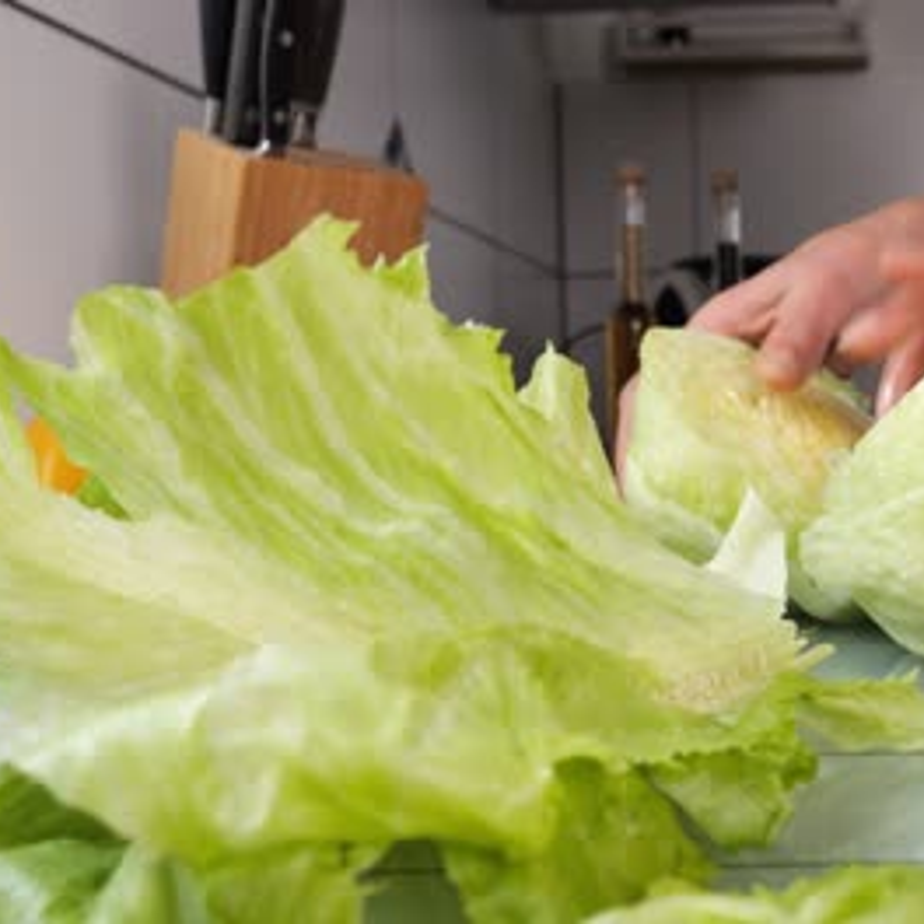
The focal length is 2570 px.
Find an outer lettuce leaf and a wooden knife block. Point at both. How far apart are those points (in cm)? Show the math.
Outer lettuce leaf: pixel (379, 463), depth ≈ 66.4 cm
Wooden knife block: pixel (278, 208), depth ≈ 119.3 cm
Offset across the image ≈ 17.4 cm
Depth offset = 119.3 − 66.4 = 52.9 cm
Straight-line distance = √(offset across the image² + depth offset²) = √(17.4² + 52.9²) = 55.7 cm
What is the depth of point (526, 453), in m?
0.680
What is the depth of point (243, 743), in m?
0.560
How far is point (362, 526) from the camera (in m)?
0.660
